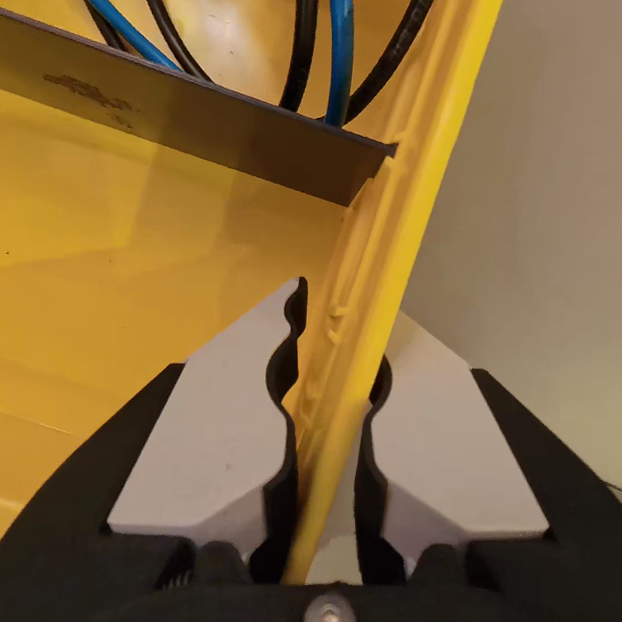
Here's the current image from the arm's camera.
| distance from camera to the dark divider at (148, 112) | 5.9 in |
| nearer of pixel (441, 100) and pixel (8, 177) | Pixel (441, 100) |
| the yellow bin at (9, 284) range from camera | 7.3 in |
| pixel (137, 69) distance from viewpoint | 4.7 in |
| depth to pixel (182, 442) | 3.0 in |
| pixel (121, 388) depth estimate | 7.3 in |
| depth at pixel (103, 190) | 7.3 in |
